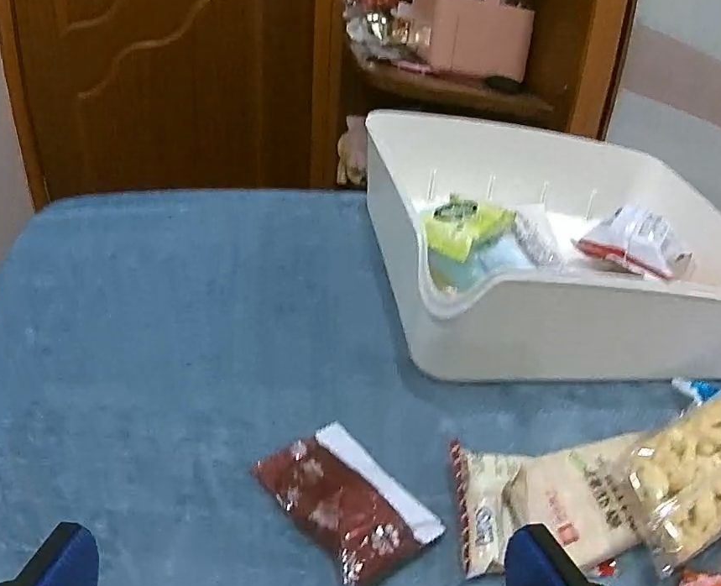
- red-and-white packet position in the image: <634, 237>
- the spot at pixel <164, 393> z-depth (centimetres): 26
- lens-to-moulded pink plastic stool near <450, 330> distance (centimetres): not in frame
